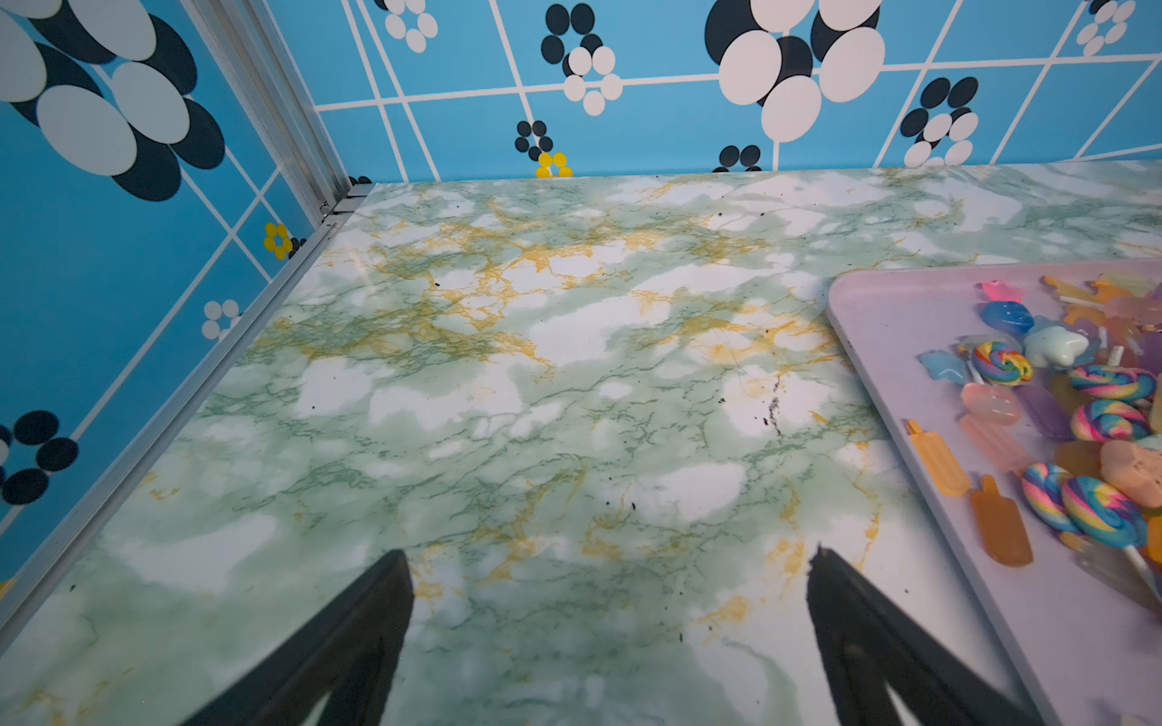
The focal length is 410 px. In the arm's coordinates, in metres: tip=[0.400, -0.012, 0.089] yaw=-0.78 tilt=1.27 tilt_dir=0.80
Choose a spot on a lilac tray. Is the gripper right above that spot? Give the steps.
Lilac tray: at (1083, 639)
Spot straight below the gripper: (607, 653)
Offset right in the image ≈ 0.173 m
Offset up in the image ≈ 0.002 m
Image right, in the arm's axes = (cos(yaw), sin(yaw)) = (cos(-0.78), sin(-0.78)) = (0.711, -0.703)
Image up, in the arm's axes = (-sin(yaw), cos(yaw)) = (0.703, 0.711)
Move = offset right × image right + offset up × image up = 0.173 × (0.711, -0.703) + 0.002 × (0.703, 0.711) = (0.124, -0.120) m
Goal = tip + move = (0.400, -0.012) + (0.124, -0.120) = (0.524, -0.132) m
Distance to move = √(0.124² + (-0.120)²) = 0.173 m
Lined up (within 0.02 m)? 0.173 ≥ 0.02, so no
